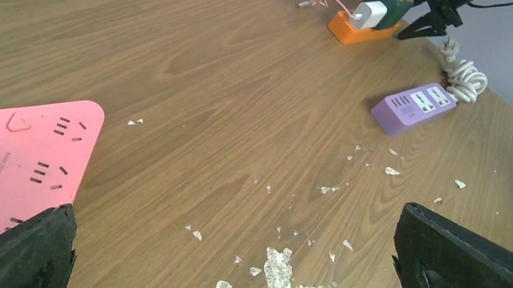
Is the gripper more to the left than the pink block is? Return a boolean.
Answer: false
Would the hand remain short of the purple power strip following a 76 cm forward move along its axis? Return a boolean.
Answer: false
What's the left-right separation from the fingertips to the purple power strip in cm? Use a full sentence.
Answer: Measured sideways from the fingers, the position of the purple power strip is 23.8 cm right.
